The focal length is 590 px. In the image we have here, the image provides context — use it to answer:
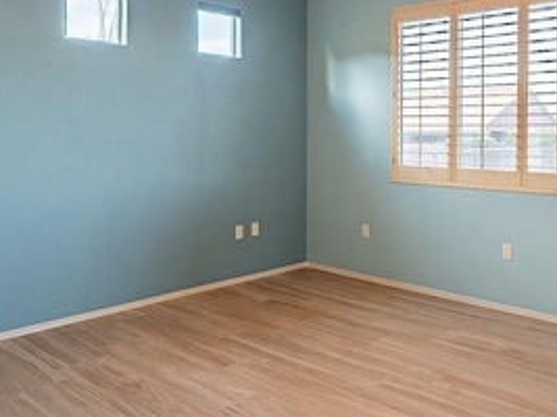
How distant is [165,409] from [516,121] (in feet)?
9.64

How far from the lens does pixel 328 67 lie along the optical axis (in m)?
5.44

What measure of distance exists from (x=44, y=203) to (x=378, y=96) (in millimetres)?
2727

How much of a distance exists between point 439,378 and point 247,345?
1219 mm

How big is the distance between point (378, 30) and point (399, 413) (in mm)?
3290

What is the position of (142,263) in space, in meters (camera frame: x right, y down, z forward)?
(-1.00, 0.39, 4.75)

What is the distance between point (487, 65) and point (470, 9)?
473 mm

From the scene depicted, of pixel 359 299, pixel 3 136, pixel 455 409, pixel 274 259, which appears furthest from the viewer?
pixel 274 259

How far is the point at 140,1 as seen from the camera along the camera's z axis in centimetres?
448

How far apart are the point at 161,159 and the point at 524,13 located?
9.78 ft

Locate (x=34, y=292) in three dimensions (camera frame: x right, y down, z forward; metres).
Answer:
(-1.58, 0.52, 4.25)

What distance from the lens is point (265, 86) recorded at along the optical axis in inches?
211

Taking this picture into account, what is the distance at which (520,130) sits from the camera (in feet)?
13.3

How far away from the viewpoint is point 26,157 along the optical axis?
4104 mm

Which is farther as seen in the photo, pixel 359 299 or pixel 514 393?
pixel 359 299

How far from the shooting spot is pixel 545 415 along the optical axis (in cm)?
276

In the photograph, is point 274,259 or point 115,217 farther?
point 274,259

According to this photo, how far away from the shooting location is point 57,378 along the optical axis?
348cm

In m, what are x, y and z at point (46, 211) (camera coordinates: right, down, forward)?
(-1.53, -0.01, 4.24)

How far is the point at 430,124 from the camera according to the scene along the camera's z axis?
465cm

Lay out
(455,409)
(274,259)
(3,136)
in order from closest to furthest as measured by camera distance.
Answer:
(455,409), (3,136), (274,259)

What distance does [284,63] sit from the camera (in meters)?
5.47

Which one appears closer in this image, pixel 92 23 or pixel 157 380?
pixel 157 380
